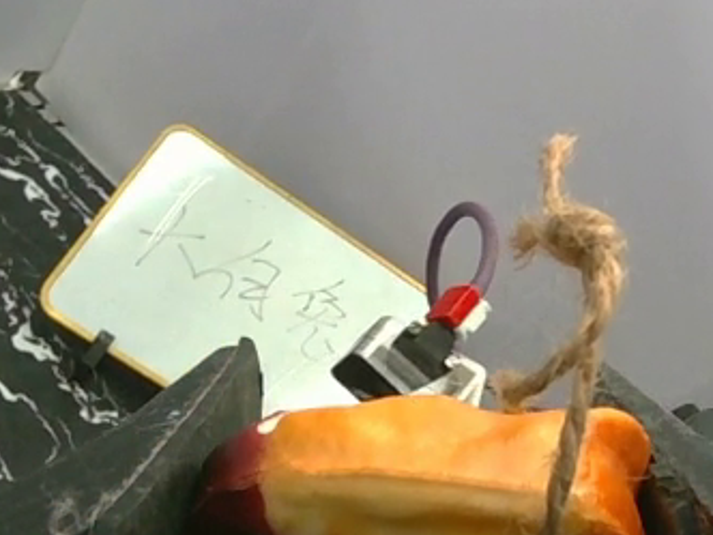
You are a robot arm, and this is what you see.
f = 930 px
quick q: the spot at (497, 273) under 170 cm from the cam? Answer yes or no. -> yes
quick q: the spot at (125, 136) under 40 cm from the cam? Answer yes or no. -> no
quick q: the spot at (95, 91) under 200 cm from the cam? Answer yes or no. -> yes
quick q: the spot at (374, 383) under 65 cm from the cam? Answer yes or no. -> yes
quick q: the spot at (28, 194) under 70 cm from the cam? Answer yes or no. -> no
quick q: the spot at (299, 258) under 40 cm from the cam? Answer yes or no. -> no
